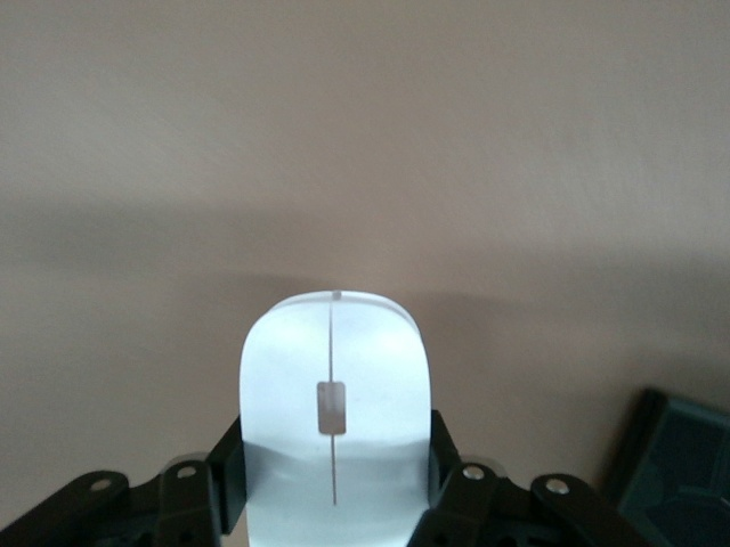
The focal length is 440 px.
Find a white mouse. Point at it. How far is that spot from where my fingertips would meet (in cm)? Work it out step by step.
Where the fingertips would meet: pixel (340, 445), depth ≈ 16.4 cm
White mouse: pixel (335, 386), depth ≈ 12.2 cm
Ahead = object depth - fingertip depth = 12.2 - 16.4 = -4.2 cm
Right of the fingertips ≈ 0.1 cm
Down from the fingertips ≈ -3.2 cm
Distance = √(ahead² + right² + down²) = √((-4.2)² + 0.1² + (-3.2)²) = 5.3 cm
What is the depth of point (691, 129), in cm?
18.0
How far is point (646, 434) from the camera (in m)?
0.185
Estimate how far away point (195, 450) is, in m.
0.212
